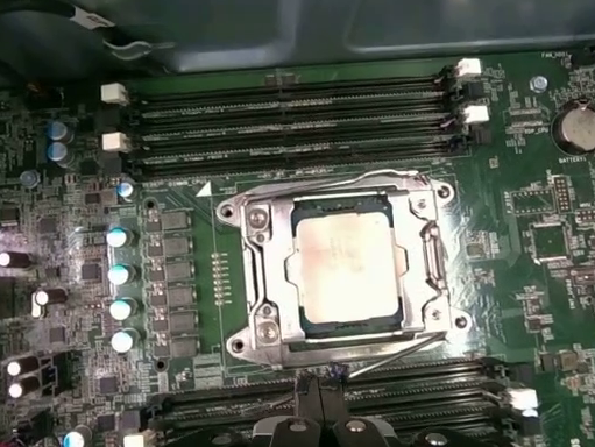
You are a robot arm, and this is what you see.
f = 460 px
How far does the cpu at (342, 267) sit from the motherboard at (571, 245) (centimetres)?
Just about 10.5 centimetres.
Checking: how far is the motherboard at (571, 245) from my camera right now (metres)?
About 0.207 metres.
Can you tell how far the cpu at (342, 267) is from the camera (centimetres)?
Depth: 19.1 centimetres.
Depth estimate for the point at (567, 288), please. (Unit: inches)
8.1 inches from the camera.
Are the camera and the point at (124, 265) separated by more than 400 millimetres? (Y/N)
N.
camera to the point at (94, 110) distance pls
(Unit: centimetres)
19.9 centimetres, roughly.
